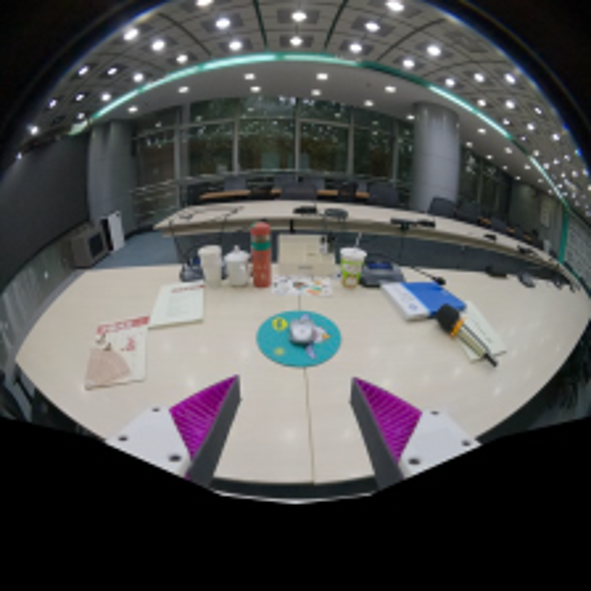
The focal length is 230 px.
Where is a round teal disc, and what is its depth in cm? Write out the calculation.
Pixel: (273, 341)
Edge pixels: (257, 339), (339, 339)
Span in the image = 339 - 257 = 82 px
Physical span ~ 21.3 cm
Depth = focal length * physical span / span in the image = 230 * 21.3 / 82 = 59.7 cm
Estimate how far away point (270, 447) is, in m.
0.339
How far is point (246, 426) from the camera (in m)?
0.374
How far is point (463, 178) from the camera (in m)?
4.354
